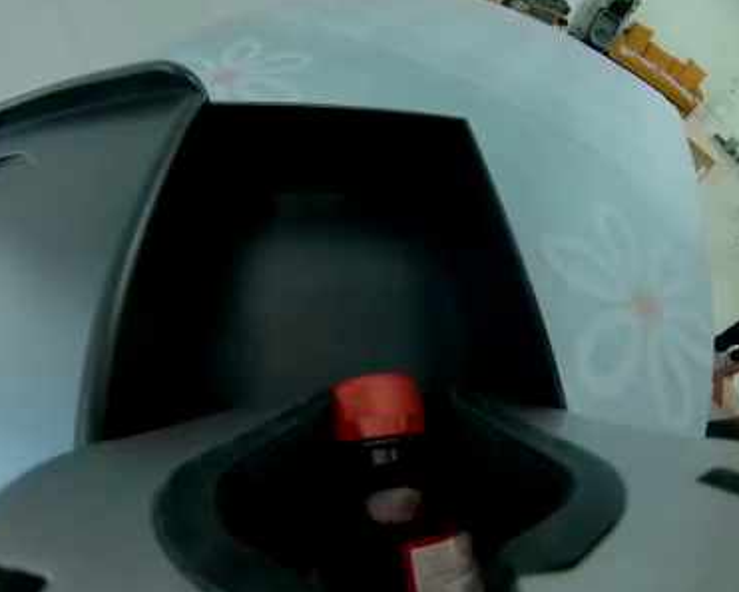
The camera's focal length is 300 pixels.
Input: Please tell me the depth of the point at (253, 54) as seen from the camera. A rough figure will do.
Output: About 225 mm.
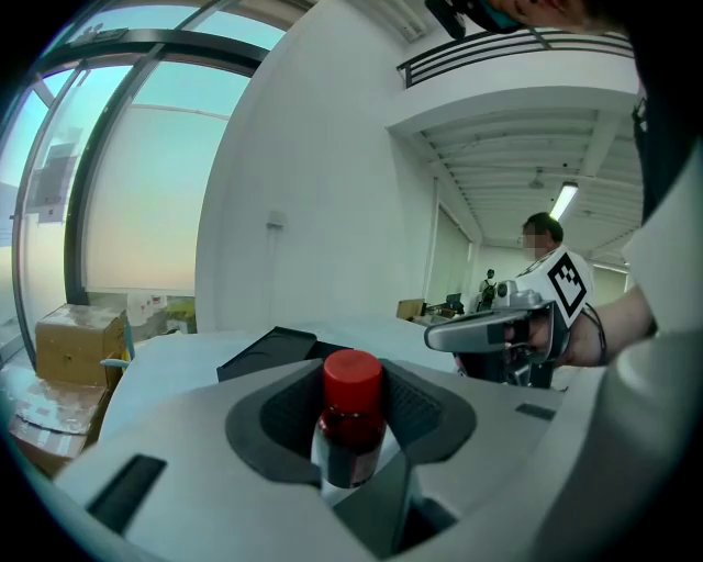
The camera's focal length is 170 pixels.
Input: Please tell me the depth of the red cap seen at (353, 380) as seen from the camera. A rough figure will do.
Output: About 78 mm.
